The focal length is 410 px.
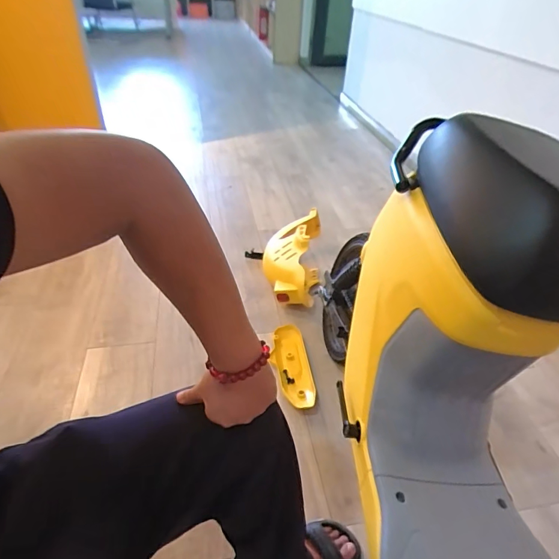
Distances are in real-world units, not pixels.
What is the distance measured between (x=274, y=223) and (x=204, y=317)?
137.1 centimetres

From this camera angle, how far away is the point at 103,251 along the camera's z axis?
1377mm

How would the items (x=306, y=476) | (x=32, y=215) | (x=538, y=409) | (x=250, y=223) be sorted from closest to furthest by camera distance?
(x=32, y=215) → (x=306, y=476) → (x=538, y=409) → (x=250, y=223)

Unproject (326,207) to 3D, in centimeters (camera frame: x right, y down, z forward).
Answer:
(22.2, -33.8, 191.0)

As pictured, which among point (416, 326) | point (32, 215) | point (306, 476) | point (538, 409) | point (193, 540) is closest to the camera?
point (32, 215)

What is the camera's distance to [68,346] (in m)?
1.183

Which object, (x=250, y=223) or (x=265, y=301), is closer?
(x=265, y=301)

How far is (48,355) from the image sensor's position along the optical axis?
1.147m

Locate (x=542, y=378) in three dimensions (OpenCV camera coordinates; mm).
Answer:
(759, 285, 1170)

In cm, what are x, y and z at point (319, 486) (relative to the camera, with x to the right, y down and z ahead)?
(9.4, 48.7, 95.3)

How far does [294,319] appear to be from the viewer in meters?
1.352

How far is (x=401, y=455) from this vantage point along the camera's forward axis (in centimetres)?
66.6

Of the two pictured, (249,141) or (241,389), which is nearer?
(241,389)

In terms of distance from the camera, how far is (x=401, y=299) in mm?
689

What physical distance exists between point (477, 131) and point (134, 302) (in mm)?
1197

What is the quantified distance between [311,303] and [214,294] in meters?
0.936

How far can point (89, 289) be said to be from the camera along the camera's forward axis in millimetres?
1429

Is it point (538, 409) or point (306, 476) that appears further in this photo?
point (538, 409)

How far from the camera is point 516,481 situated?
967mm

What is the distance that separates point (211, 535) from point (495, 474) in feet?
1.843

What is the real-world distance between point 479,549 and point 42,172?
2.400 ft

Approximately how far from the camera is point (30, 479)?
453mm

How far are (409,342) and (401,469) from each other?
0.208 meters
